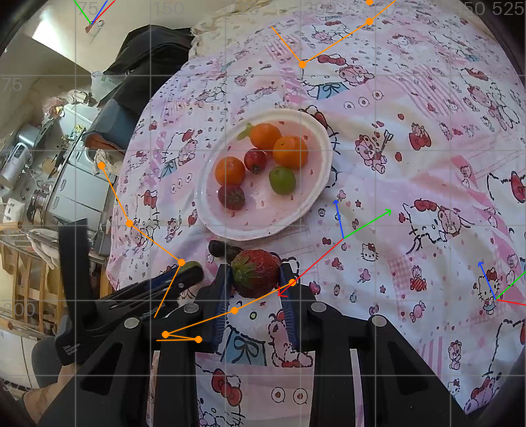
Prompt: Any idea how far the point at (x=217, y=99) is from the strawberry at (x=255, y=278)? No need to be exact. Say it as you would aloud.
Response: forty-two centimetres

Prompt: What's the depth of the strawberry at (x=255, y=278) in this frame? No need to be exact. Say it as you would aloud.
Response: eleven centimetres

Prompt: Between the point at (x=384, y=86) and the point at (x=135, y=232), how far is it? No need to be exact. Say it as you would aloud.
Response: fifty centimetres

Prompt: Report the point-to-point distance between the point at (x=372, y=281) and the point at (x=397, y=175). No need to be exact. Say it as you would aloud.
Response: eleven centimetres

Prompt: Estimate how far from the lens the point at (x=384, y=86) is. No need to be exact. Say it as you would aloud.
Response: eighteen centimetres

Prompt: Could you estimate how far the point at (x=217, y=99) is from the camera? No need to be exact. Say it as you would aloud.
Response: thirty-nine centimetres

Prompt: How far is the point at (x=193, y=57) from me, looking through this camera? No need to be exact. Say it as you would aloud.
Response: sixty-three centimetres

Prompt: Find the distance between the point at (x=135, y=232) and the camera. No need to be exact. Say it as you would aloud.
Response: thirty-seven centimetres

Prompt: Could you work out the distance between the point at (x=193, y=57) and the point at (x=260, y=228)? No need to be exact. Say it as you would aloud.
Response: eighty-five centimetres

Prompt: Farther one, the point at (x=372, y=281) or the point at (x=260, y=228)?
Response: the point at (x=260, y=228)

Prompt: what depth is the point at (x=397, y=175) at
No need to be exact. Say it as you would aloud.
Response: seventeen centimetres

